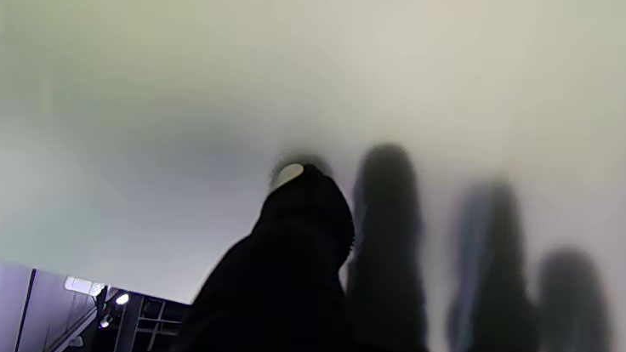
How far off is the folder near (401, 53) from whoever took this picture in centimetres?
11.6 cm
So how far away from us is the spot at (18, 27) in this picture in centimetres?
13.4 cm
What's the extra depth of the spot at (64, 308) beyond the spot at (78, 253) in centimetres?
496.6 cm
Along the viewing direction, how far away is the spot at (173, 226) in centimetres?
13.2 cm
Find the depth of the spot at (236, 104). Answer in centimetres.
12.5 cm
How far is the spot at (25, 161) from where the picture was taken in centimetres?
14.0 cm
